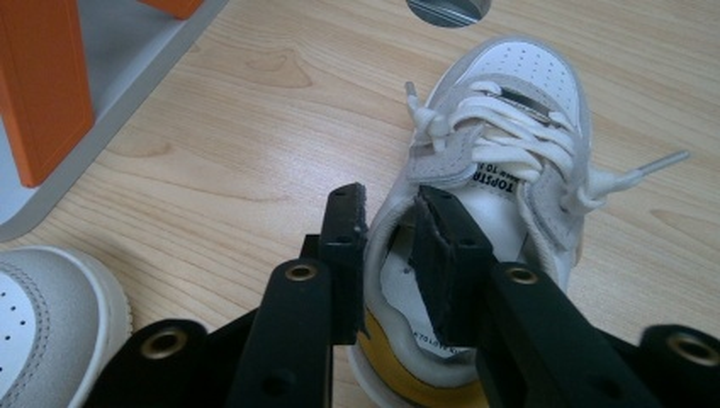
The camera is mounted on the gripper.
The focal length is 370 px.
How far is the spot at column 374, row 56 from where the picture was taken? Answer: 198 mm, roughly.
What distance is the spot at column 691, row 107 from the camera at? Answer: Depth: 187 mm.
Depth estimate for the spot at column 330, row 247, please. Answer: It's 77 mm away.
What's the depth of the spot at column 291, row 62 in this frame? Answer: The camera is 196 mm from the spot at column 291, row 62.
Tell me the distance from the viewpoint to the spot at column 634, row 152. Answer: I'd estimate 178 mm.
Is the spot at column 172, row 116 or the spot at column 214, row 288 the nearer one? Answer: The spot at column 214, row 288.
